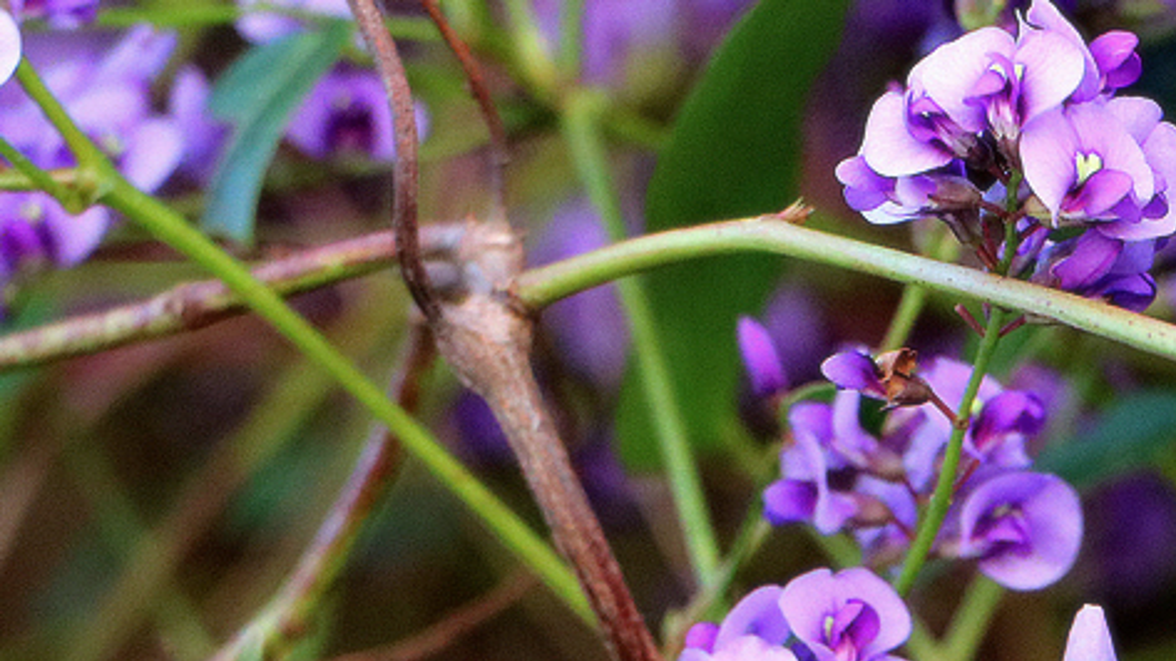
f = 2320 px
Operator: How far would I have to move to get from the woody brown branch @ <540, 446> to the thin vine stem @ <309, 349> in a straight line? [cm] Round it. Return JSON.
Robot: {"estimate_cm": 2}
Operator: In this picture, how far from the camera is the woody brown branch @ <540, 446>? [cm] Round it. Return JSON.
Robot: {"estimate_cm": 17}
